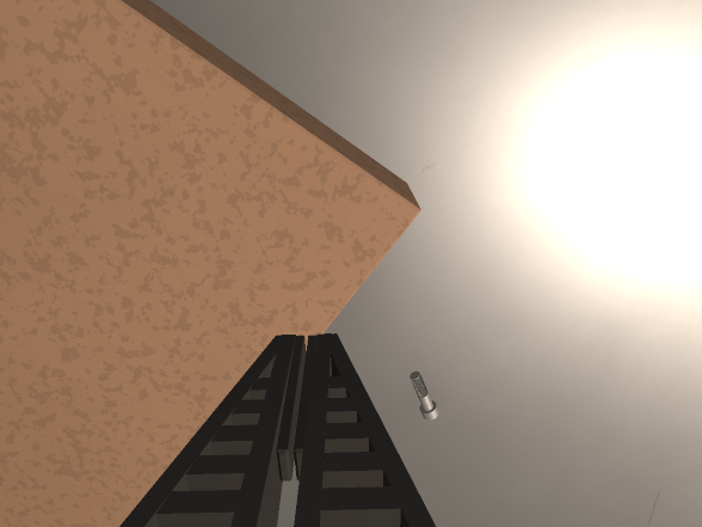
<question>Guess how far the bolt at pixel 424,397 is from the lens.</question>
<answer>0.195 metres.</answer>
<question>Range to the box at pixel 131,246?</question>
<answer>0.134 metres.</answer>
<question>Estimate depth: the point at 493,503.</question>
<answer>0.234 metres.</answer>
<question>which one closer to camera, the point at 430,50 or the point at 47,433?</question>
<answer>The point at 430,50.</answer>
<question>Please compute the straight-line distance between the box at pixel 131,246 and the bolt at pixel 424,397.</question>
<answer>0.132 metres.</answer>
<question>What distance separates the point at 586,37 from the camera?</question>
<answer>0.142 metres.</answer>
<question>Next, the distance between the point at 47,433 and the point at 244,214.</question>
<answer>0.117 metres.</answer>
<question>From where this photo was taken, how far away is the point at 368,298?</question>
<answer>0.180 metres.</answer>
